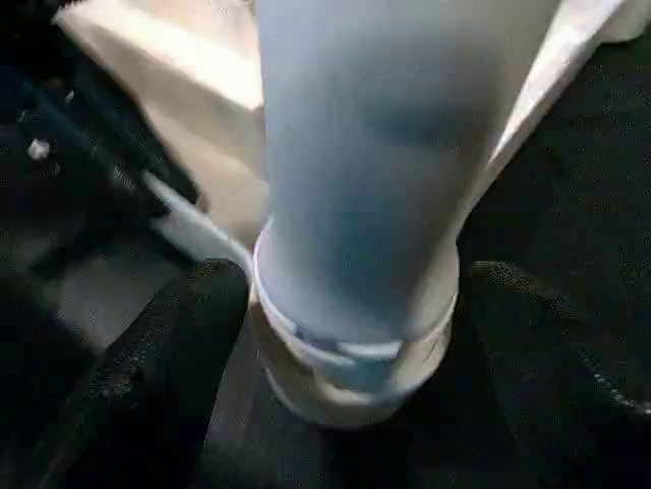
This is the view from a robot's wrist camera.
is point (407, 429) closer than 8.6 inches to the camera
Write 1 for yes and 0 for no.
1
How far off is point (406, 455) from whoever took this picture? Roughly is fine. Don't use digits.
Six inches
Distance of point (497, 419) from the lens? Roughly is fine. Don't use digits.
Six inches
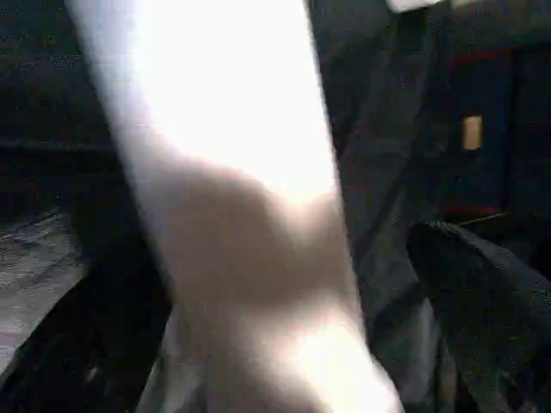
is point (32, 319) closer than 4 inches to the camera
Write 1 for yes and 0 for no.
0
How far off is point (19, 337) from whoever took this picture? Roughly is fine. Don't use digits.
Five inches
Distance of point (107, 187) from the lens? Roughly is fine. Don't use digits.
Six inches
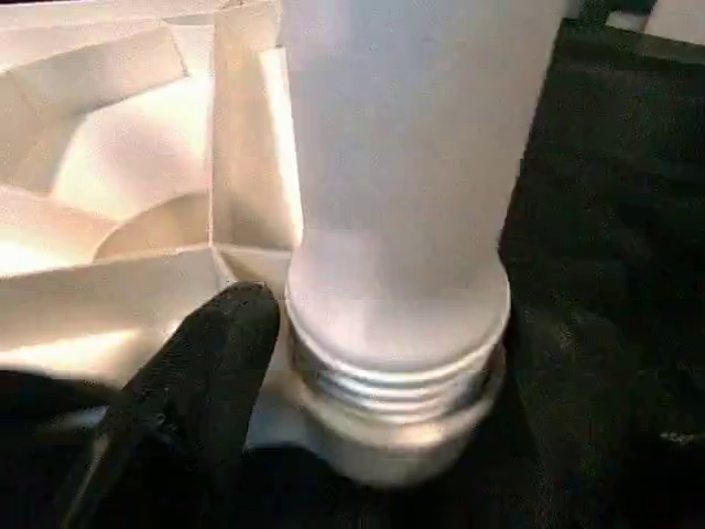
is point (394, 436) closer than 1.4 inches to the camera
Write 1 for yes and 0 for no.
0
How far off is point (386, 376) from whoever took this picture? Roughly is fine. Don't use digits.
Three inches
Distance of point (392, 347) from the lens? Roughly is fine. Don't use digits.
Three inches
